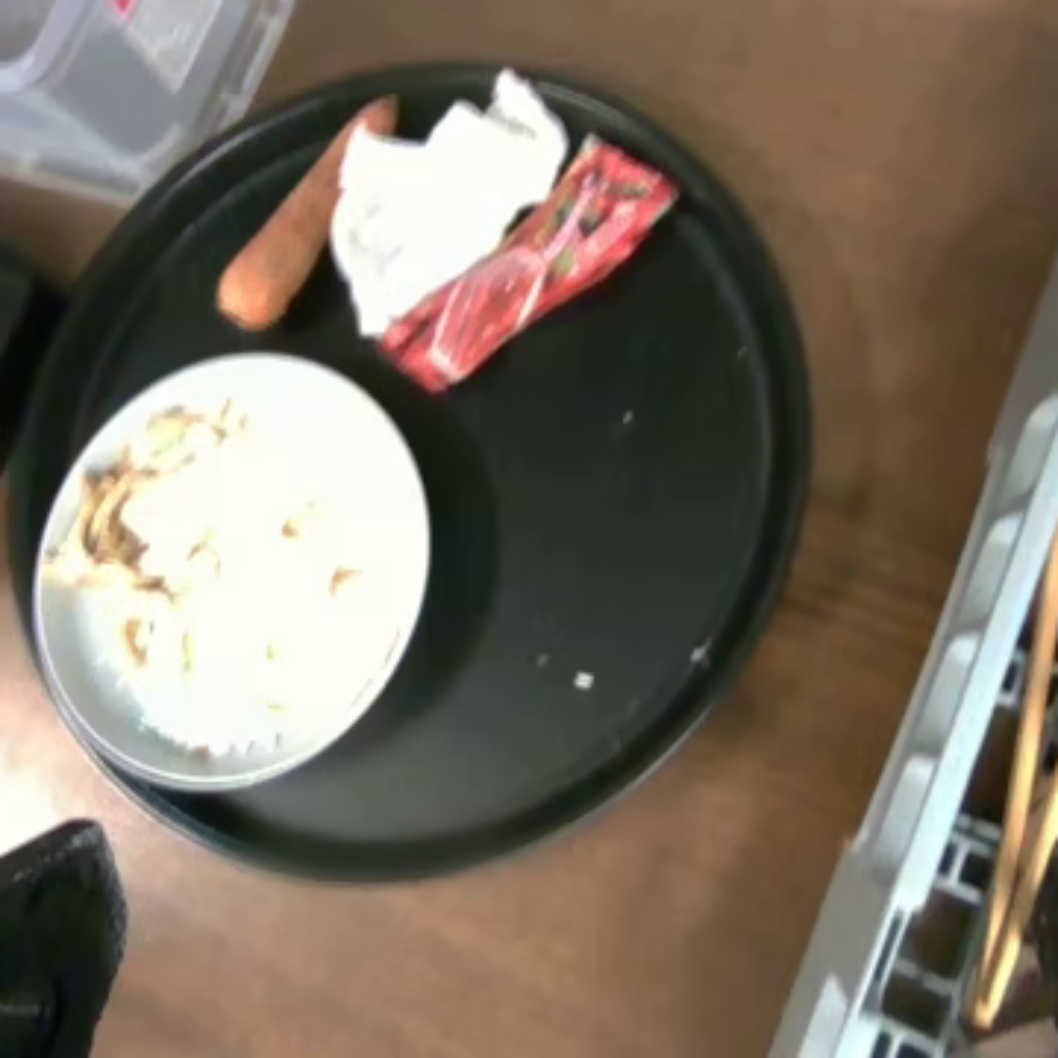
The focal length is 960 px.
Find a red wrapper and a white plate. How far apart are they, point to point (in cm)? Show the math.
Red wrapper: at (583, 230), depth ≈ 42.1 cm
White plate: at (301, 401), depth ≈ 43.1 cm
Difference across the image ≈ 14.7 cm
Depth difference = 43.1 − 42.1 = 1.0 cm
Straight-line distance = √(difference across the image² + depth difference²) = √(14.7² + 1.0²) = 14.7 cm
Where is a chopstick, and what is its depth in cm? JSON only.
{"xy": [1000, 941], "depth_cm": 31.3}
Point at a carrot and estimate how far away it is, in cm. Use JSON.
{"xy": [268, 268], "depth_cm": 43.2}
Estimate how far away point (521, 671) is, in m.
0.394
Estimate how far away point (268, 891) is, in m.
0.398
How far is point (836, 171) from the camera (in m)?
0.419
